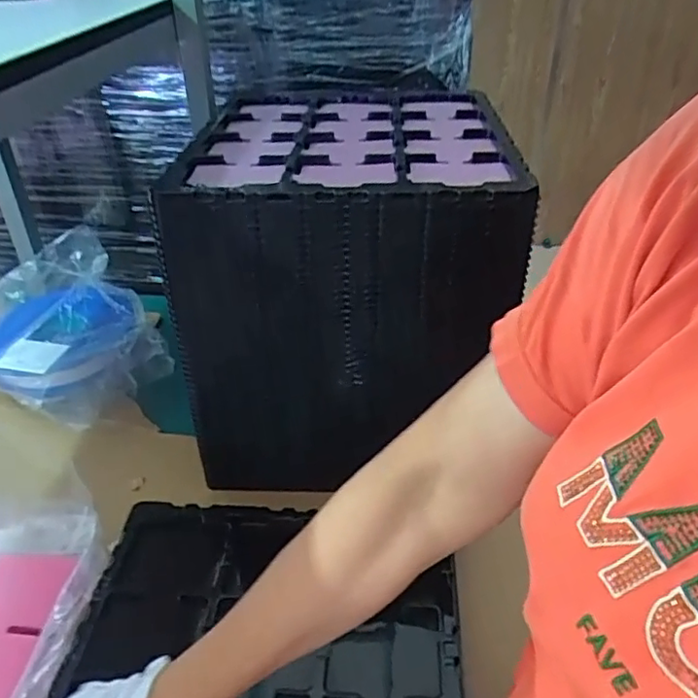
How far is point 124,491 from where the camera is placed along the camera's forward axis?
0.731 metres

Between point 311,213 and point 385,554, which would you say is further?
point 311,213

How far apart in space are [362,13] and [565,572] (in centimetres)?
84.4

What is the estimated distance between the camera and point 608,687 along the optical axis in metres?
0.219

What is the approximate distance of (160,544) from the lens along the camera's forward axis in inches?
25.47

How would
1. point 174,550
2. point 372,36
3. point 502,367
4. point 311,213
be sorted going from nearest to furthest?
1. point 502,367
2. point 311,213
3. point 174,550
4. point 372,36

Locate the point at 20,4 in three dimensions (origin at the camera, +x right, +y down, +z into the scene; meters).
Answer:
(-0.362, -0.381, 0.681)

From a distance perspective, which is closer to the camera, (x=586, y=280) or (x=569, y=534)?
(x=569, y=534)

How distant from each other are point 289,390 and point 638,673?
1.661 ft

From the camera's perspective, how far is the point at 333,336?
0.648 m

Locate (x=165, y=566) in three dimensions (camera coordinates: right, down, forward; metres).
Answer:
(-0.191, 0.226, 0.643)

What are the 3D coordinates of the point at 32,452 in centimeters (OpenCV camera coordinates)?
(-36.4, 11.9, 70.9)

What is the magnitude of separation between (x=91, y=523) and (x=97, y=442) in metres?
0.131

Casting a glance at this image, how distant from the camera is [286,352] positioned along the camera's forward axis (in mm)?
656

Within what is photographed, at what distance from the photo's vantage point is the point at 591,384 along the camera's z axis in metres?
0.271

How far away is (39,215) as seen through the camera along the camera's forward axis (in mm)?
1132

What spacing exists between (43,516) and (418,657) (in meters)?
0.421

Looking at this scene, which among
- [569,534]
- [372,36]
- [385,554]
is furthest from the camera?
[372,36]

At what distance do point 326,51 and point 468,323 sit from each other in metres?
0.519

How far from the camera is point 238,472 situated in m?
0.724

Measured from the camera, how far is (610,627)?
0.726 feet

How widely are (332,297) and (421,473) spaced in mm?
279
